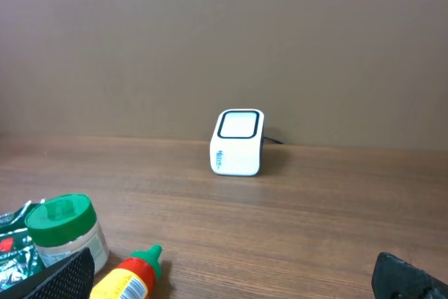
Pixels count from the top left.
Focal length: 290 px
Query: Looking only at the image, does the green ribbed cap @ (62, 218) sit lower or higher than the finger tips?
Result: Higher.
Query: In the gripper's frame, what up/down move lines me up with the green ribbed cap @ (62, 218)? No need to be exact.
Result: Down 109 millimetres.
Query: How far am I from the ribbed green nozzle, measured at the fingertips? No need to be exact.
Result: Around 247 millimetres.
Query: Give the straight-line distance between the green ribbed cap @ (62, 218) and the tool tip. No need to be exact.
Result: Around 272 millimetres.
